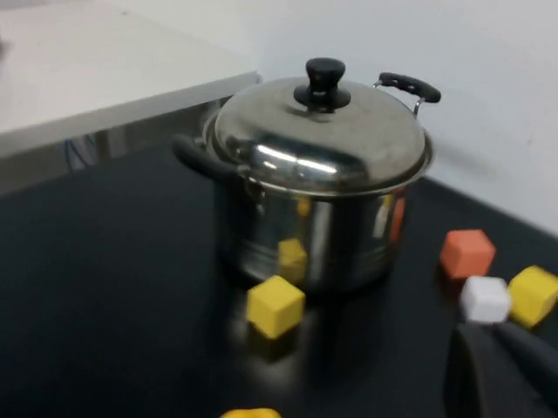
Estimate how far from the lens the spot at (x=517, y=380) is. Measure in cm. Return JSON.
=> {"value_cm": 9.0}
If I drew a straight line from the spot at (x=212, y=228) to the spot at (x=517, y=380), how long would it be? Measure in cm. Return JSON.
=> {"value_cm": 46.7}
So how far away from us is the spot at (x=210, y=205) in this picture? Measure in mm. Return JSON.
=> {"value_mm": 575}
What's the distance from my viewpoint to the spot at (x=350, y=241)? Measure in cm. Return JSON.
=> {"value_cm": 44.2}
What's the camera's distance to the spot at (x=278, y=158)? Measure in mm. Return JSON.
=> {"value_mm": 420}
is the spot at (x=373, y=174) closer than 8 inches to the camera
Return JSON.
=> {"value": false}
